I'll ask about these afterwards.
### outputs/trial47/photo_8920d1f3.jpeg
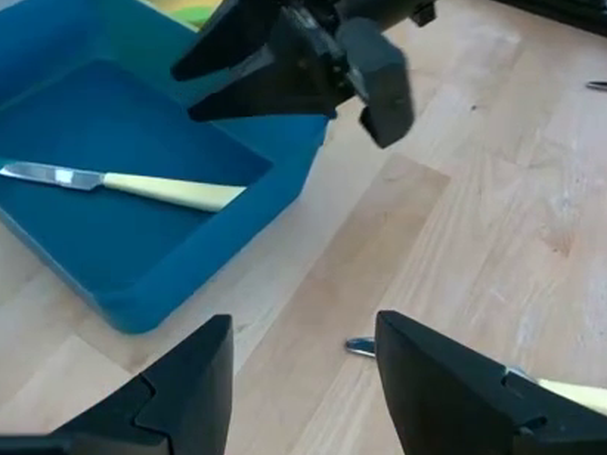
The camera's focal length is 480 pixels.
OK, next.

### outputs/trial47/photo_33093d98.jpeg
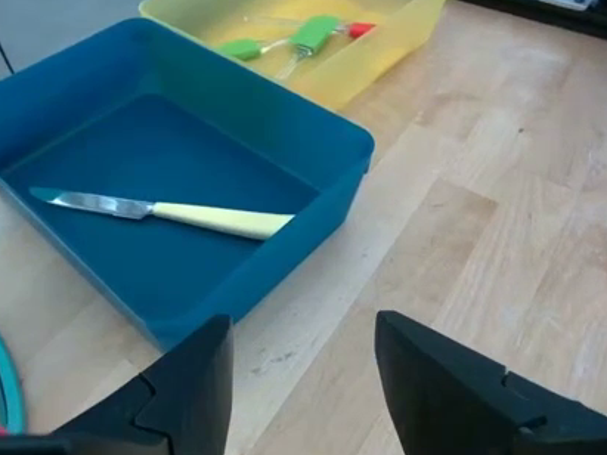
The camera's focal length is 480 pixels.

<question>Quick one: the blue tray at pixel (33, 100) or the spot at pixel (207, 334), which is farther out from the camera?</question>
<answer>the blue tray at pixel (33, 100)</answer>
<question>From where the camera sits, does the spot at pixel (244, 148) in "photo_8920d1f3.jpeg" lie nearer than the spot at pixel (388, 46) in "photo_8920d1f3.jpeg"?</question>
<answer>no</answer>
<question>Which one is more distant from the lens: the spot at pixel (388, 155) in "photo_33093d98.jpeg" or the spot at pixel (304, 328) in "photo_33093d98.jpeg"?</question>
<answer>the spot at pixel (388, 155) in "photo_33093d98.jpeg"</answer>
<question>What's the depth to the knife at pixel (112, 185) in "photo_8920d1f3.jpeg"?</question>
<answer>0.327 metres</answer>
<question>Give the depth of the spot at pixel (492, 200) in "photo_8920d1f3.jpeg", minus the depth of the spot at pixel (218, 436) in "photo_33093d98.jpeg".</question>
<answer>0.281 metres</answer>
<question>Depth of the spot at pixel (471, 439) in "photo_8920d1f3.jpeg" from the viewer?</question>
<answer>0.069 metres</answer>
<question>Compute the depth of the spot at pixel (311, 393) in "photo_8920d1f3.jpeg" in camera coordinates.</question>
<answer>0.260 metres</answer>
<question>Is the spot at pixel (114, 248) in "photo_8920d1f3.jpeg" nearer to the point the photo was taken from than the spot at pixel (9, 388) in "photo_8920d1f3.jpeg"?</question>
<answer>no</answer>
